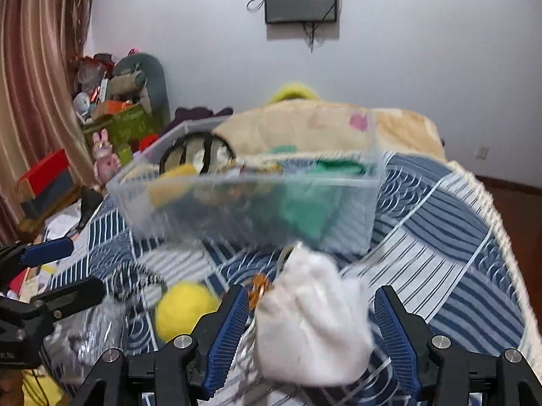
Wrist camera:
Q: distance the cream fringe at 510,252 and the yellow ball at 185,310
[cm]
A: about 27.6 centimetres
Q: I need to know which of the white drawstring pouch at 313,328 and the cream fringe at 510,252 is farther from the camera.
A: the cream fringe
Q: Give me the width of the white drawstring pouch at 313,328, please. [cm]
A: about 5.8 centimetres
